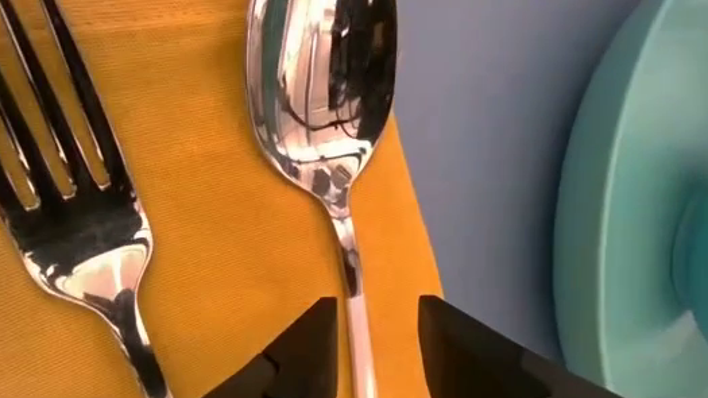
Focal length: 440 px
**To line the spoon at x=328, y=107 up vertically with the fork at x=77, y=227 in the picture, must the spoon at x=328, y=107 slide to the right?**
no

**Suppose the robot spins its wrist half a turn around the camera's viewing axis. Would the spoon at x=328, y=107 then appear left or right of the fork at x=77, y=227?**
left

